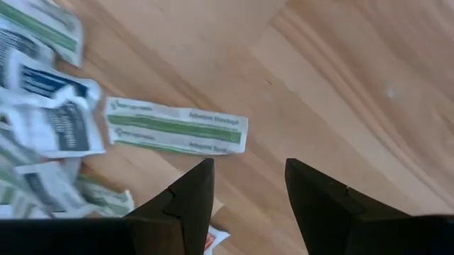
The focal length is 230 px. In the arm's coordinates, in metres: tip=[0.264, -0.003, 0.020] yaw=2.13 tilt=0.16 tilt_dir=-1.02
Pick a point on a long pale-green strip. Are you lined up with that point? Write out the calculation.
Long pale-green strip: pixel (177, 134)
Going straight down, the gripper lands at: (257, 138)
Error right in the image ≈ -0.049 m
Error up in the image ≈ 0.000 m
Image right, in the arm's axes = (cos(yaw), sin(yaw)) = (cos(2.13), sin(2.13)) = (-0.531, 0.848)
Image up, in the arm's axes = (-sin(yaw), cos(yaw)) = (-0.848, -0.531)
Move = error right * image right + error up * image up = -0.049 * (-0.531, 0.848) + 0.000 * (-0.848, -0.531) = (0.026, -0.042) m
Goal = tip + move = (0.264, -0.003) + (0.026, -0.042) = (0.290, -0.045) m
Distance to move = sqrt(0.026^2 + (-0.042)^2) = 0.049 m
Lined up (within 0.02 m)? 0.049 >= 0.02, so no
